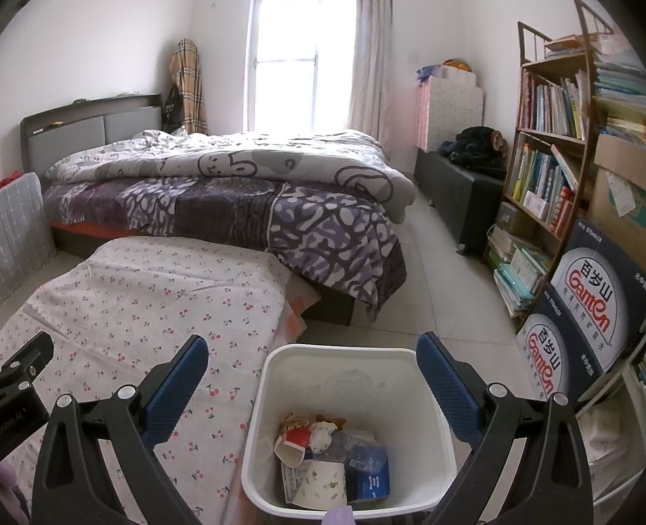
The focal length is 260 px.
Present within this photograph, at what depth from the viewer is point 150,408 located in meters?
0.055

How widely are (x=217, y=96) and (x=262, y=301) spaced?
2811mm

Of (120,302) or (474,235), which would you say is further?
(474,235)

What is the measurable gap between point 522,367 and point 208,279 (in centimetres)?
88.7

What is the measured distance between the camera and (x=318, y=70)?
6.709 ft

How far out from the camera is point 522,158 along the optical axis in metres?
0.767

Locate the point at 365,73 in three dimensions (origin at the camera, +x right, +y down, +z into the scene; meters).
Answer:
(0.409, -1.720, 1.884)

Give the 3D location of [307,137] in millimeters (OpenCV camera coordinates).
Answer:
(-89, -760, 1453)

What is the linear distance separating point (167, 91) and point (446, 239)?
2833 mm

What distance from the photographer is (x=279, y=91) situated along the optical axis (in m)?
2.220

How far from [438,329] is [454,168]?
92.4 centimetres

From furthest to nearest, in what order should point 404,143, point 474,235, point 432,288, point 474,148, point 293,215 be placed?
point 404,143 → point 474,148 → point 474,235 → point 432,288 → point 293,215

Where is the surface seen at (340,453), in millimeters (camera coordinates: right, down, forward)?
(31, 307, 335)

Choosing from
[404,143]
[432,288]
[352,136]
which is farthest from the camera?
[404,143]

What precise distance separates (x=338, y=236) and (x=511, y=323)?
2.451 ft

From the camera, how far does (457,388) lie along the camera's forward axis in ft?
0.236

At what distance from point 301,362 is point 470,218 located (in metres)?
1.049

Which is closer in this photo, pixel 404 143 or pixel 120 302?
pixel 120 302

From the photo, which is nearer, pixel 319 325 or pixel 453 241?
pixel 319 325

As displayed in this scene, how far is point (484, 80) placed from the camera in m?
1.359

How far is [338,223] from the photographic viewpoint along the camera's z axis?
0.532 m

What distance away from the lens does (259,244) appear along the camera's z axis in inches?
22.37

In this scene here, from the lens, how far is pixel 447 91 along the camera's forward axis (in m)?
1.474
